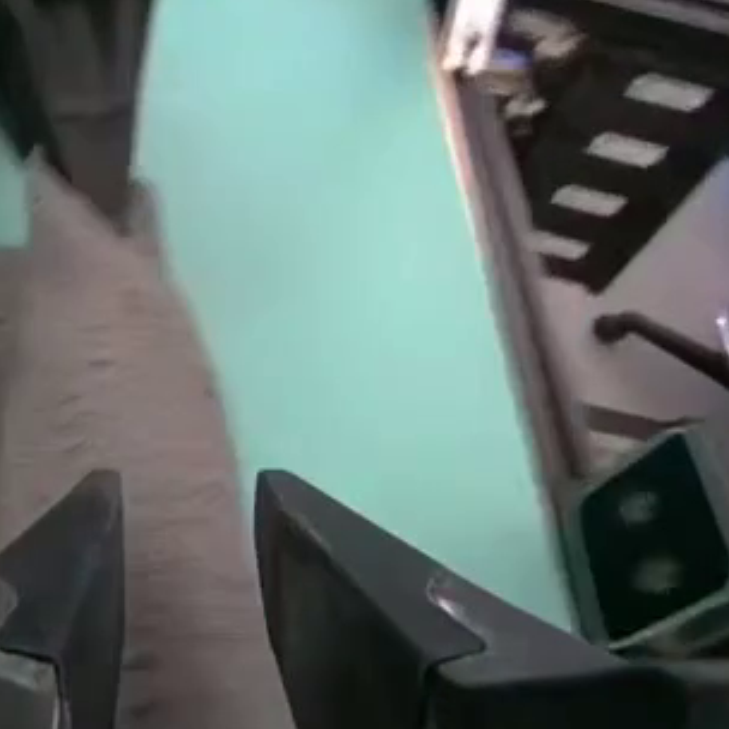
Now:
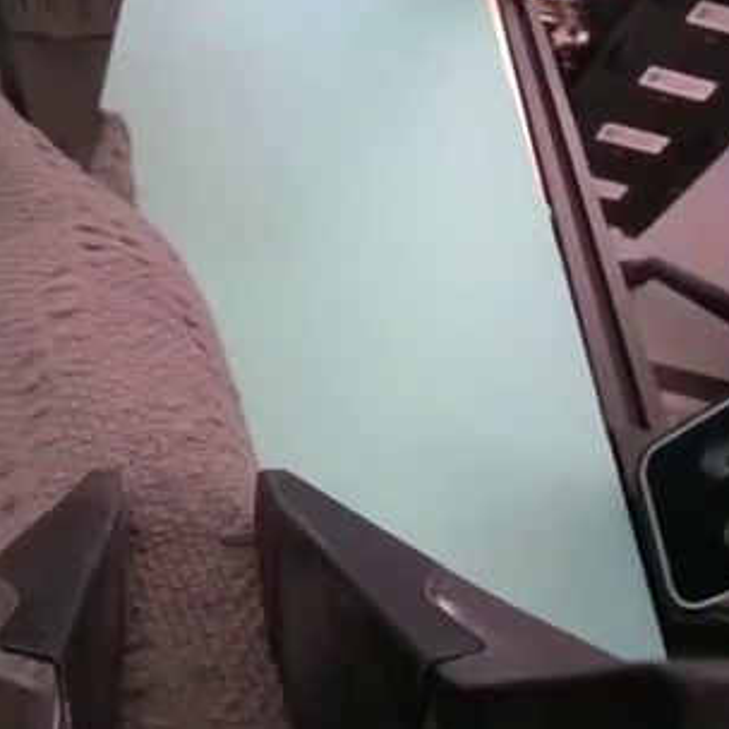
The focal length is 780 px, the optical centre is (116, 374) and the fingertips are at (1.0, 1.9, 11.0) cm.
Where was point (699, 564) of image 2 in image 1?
[618, 605]
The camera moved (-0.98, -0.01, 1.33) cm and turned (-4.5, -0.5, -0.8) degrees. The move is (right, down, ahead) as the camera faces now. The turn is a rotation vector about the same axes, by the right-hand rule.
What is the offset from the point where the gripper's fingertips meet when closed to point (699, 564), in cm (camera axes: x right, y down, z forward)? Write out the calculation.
Same point in image 1: (618, 605)
Lens distortion: small
With the camera's turn undone = (618, 605) rotated by (4.5, 0.5, 0.8) degrees = (615, 548)
Parallax in x = 615 - 699 = -84 px
Pixels from centre = 615 - 116 = 499 px
Depth = (focal length * move right - pixels from centre * move ahead) / parallax = (780 * (-0.98) - 499 * 1.33) / (-84) = (-764.4 - 663.67) / (-84) = -1428.07 / (-84) = 17.0 cm
Right of the camera ≈ 12.9 cm
Down from the camera ≈ 4.2 cm
From the fingertips = (right, down, depth) - fingertips = (12.9, 4.2, 17.0) - (1.0, 1.9, 11.0) = (11.9, 2.3, 6.0) cm
Would closing now pinch that exact spot? no
